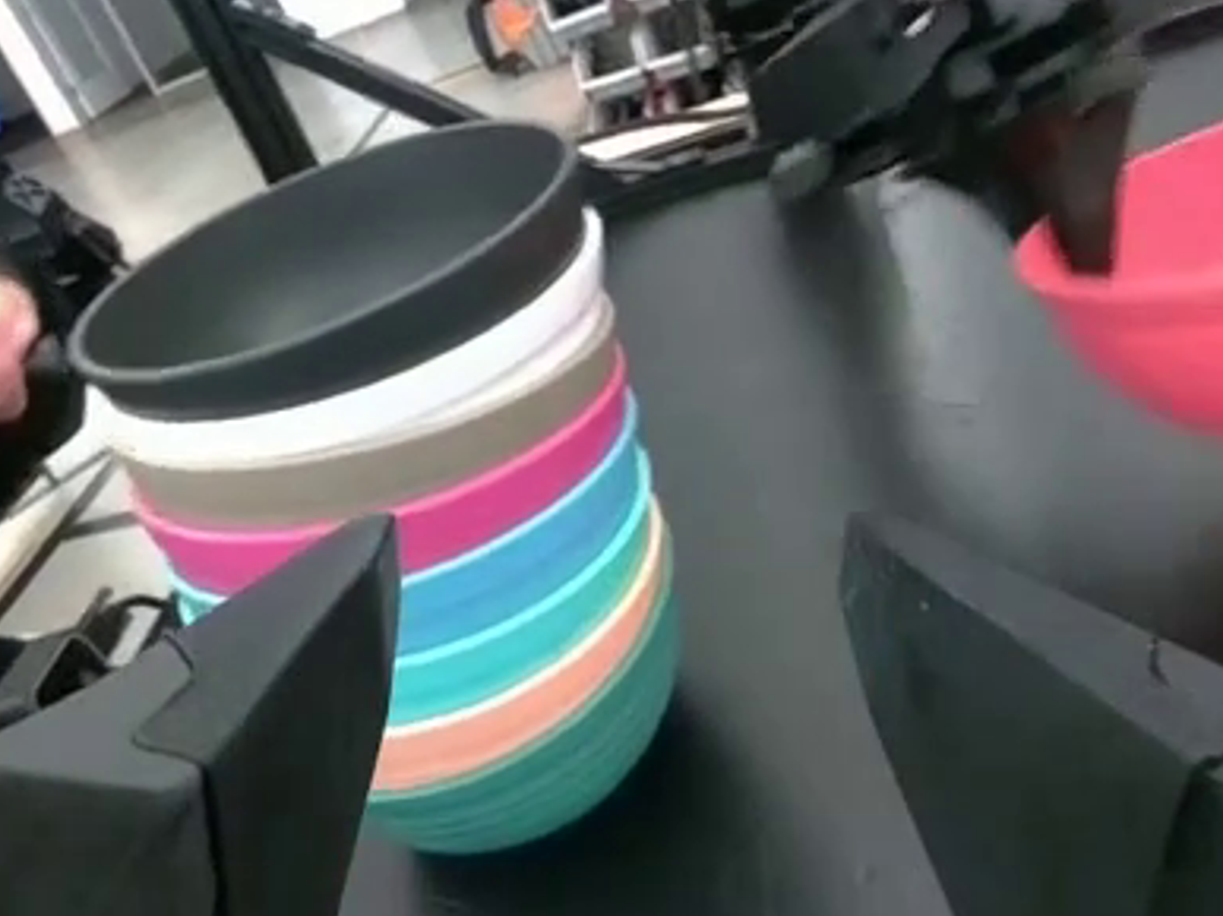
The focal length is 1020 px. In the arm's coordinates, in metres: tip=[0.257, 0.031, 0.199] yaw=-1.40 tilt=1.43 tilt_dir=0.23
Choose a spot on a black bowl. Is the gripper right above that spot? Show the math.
Black bowl: pixel (346, 279)
Spot straight below the gripper: below the image
Gap right in the image ~ -0.091 m
Gap up in the image ~ 0.229 m
Image right, in the arm's axes = (cos(yaw), sin(yaw)) = (cos(-1.40), sin(-1.40)) = (0.170, -0.985)
Image up, in the arm's axes = (-sin(yaw), cos(yaw)) = (0.985, 0.170)
Move = gap right * image right + gap up * image up = -0.091 * (0.170, -0.985) + 0.229 * (0.985, 0.170) = (0.210, 0.129) m
Goal = tip + move = (0.257, 0.031) + (0.210, 0.129) = (0.467, 0.160) m
Distance to move = sqrt(0.210**2 + 0.129**2) = 0.246 m
Lined up (within 0.02 m)? 0.246 >= 0.02, so no
